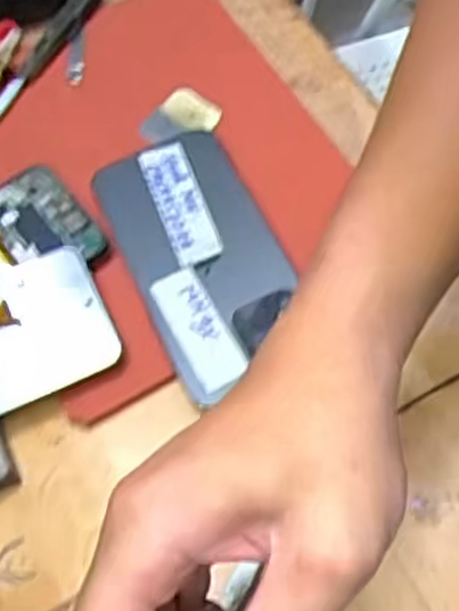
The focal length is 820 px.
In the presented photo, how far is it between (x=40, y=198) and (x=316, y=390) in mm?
261

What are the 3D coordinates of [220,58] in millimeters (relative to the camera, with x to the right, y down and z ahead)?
(-5, -151, 508)

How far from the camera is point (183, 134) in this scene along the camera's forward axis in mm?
470

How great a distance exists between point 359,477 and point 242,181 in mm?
265

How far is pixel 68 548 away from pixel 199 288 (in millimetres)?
143

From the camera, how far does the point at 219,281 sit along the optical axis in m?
0.427

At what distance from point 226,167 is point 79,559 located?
0.732 feet

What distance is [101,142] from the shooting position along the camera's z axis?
0.482 m

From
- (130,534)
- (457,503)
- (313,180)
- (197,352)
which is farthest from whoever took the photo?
(313,180)

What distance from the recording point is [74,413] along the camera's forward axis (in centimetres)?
40.6

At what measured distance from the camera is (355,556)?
0.219 m

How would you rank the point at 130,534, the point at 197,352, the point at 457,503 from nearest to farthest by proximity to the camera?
the point at 130,534 < the point at 457,503 < the point at 197,352

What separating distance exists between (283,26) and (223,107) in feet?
0.252

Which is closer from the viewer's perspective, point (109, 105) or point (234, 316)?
point (234, 316)

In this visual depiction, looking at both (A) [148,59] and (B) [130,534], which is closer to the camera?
(B) [130,534]

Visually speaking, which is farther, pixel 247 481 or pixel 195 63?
pixel 195 63

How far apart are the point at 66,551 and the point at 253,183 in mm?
220

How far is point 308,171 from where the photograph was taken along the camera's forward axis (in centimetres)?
46.8

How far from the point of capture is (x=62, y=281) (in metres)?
0.425

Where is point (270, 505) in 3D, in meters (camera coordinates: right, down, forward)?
(0.012, 0.056, 0.226)

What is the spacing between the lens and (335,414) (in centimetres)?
23.7

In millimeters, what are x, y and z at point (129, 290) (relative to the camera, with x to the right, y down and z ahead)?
(-52, -7, 430)

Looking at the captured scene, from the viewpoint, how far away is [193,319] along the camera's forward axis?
0.417 m
